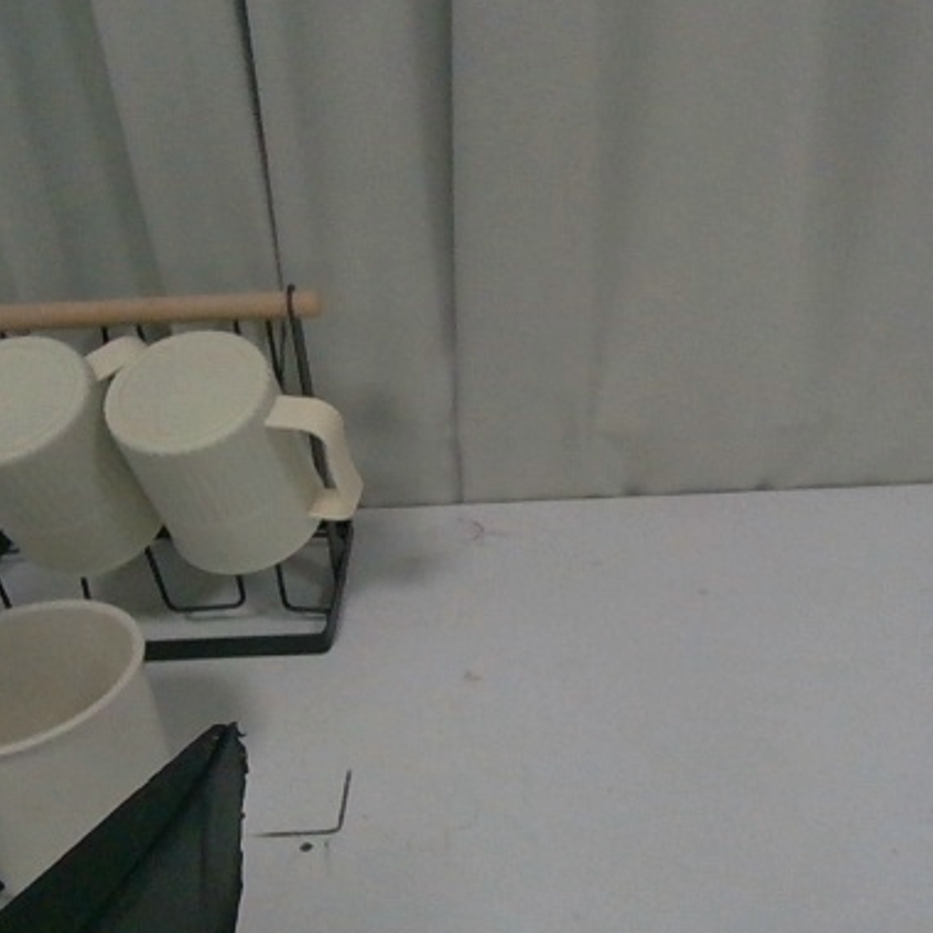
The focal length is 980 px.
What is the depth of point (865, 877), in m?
0.397
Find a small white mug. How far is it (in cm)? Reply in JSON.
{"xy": [209, 435], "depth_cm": 42.5}
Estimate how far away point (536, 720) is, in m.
0.481
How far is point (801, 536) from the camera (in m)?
0.622
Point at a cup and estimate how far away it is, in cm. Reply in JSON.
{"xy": [45, 754], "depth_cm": 35.2}
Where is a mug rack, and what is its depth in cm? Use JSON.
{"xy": [273, 315], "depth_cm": 48.7}
